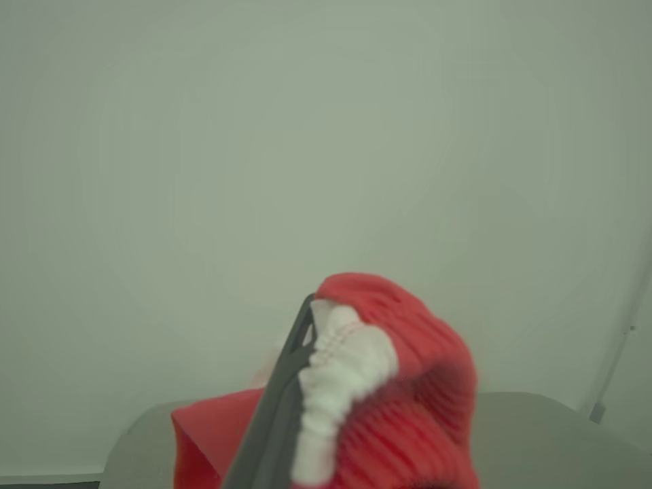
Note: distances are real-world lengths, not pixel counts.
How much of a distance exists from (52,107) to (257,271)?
1.205 ft

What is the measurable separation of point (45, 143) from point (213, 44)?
0.277 metres

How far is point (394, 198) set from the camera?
60.0 cm

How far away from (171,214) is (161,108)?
0.514 feet

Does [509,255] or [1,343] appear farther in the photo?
[509,255]

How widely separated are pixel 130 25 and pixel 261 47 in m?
0.177

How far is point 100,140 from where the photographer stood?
0.483m

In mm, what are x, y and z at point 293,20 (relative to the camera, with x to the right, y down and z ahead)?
(-51, -338, 516)

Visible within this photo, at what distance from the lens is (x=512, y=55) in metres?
0.593

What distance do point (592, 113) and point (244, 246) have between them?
27.92 inches

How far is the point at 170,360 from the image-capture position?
1.833 feet

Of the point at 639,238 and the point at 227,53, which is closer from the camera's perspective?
the point at 227,53

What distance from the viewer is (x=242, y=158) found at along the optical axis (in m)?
0.535

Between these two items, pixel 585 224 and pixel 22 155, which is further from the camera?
pixel 585 224

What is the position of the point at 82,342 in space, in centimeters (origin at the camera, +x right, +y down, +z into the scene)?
(-40.8, 16.3, 52.9)

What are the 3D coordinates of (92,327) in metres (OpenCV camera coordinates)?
(-0.390, 0.137, 0.529)

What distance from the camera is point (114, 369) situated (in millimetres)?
545

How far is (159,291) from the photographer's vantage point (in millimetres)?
544

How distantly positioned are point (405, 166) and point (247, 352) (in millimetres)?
436

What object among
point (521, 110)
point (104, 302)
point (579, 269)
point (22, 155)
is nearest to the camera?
point (22, 155)

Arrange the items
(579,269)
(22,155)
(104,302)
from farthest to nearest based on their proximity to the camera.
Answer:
(579,269), (104,302), (22,155)

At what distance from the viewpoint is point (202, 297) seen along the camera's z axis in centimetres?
55.8

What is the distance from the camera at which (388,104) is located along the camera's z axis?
57.1 centimetres
